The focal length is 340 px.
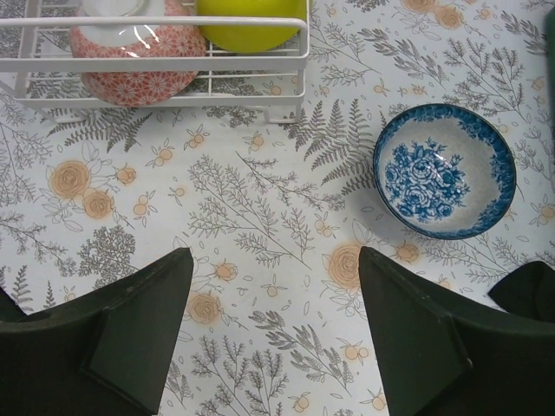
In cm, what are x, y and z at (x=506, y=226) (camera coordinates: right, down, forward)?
(22.1, 1.4, 32.7)

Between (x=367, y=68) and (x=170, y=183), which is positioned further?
(x=367, y=68)

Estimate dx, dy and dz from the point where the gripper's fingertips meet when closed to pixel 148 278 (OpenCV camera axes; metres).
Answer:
(-0.038, 0.001, -0.045)

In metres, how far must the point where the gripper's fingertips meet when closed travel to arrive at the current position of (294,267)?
0.174

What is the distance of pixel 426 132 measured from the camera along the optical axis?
31.6cm

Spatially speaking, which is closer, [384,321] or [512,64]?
[384,321]

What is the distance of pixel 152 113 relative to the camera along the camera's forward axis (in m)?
0.352

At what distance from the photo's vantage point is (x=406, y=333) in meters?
0.095

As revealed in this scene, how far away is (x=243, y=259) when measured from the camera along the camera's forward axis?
32.1cm

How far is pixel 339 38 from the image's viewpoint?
1.218 feet

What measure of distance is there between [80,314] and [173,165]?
281mm

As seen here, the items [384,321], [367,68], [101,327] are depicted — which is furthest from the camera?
[367,68]

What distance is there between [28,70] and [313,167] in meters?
0.247

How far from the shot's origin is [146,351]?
9.8 cm

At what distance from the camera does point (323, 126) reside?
0.349 m

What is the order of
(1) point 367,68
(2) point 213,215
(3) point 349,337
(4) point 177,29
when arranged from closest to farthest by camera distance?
(4) point 177,29 → (3) point 349,337 → (2) point 213,215 → (1) point 367,68

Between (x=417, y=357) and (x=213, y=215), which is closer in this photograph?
(x=417, y=357)

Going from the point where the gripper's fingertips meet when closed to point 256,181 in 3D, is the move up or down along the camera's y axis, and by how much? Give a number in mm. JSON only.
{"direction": "up", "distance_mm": 49}

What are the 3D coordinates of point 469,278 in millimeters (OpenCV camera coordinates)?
(179, 63, 316)

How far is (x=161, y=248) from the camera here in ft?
1.061

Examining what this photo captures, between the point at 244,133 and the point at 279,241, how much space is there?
11.6 centimetres

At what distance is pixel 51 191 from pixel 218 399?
0.256 metres

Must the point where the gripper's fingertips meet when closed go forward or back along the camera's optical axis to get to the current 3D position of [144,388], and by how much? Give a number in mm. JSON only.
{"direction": "back", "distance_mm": 52}

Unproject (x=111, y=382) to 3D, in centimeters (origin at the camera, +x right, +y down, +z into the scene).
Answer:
(-3.9, 4.0, 7.9)

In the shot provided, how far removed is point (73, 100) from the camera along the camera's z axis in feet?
0.973

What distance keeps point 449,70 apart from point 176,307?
0.375 metres

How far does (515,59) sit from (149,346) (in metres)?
0.447
